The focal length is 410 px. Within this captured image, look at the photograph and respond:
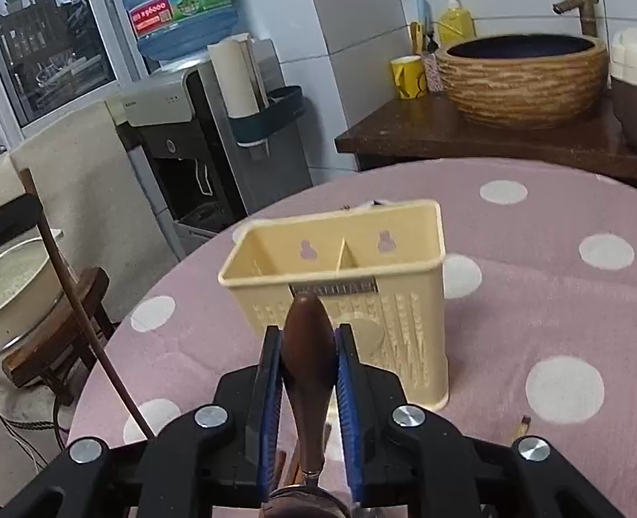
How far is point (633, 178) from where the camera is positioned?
0.533 metres

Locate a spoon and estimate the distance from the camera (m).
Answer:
(307, 404), 0.111 m

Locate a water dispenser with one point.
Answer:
[200, 122]

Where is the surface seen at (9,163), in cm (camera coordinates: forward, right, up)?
(77.3, -74.7, 22.0)

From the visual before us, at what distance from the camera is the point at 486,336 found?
35.3cm

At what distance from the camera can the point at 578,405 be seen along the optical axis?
264 mm

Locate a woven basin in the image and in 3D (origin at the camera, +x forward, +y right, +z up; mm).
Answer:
[525,79], at (595, 358, 301)

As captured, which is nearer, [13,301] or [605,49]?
[13,301]

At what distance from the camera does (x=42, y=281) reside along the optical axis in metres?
0.575

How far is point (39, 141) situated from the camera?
82.3 cm

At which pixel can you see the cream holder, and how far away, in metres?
(347,283), 0.239 metres

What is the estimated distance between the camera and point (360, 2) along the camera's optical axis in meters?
0.887

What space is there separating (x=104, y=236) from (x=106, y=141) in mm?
258

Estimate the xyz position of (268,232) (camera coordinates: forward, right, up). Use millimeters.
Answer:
(309, -38, 20)

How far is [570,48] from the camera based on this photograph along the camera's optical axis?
71.5 centimetres

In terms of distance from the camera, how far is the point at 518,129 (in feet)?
2.253

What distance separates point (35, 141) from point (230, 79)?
1.750ft

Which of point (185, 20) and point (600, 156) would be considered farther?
point (185, 20)

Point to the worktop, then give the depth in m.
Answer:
(609, 324), 0.311 m

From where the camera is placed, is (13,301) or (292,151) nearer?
(13,301)

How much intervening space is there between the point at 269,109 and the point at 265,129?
44mm

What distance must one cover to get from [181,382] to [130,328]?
149 mm
